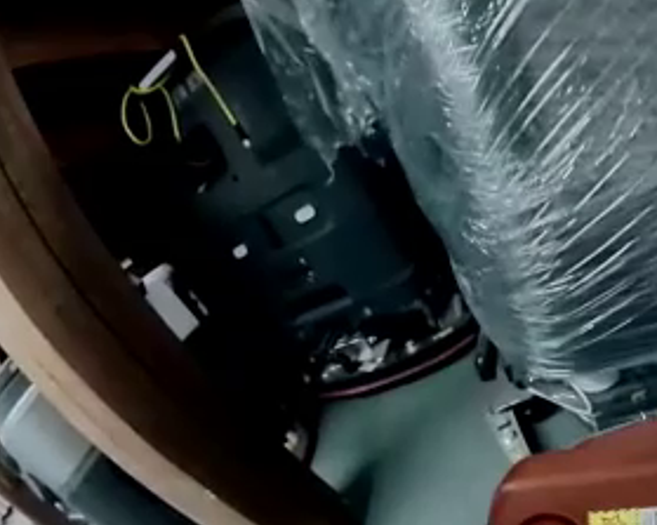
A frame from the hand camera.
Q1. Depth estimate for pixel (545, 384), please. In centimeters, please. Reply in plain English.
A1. Measured from the camera, pixel (545, 384) is 37.6 cm away.

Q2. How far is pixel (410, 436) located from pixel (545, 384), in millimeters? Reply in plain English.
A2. The real-world distance between pixel (410, 436) and pixel (545, 384) is approximately 536 mm.

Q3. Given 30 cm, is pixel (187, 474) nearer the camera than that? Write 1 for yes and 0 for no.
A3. 0

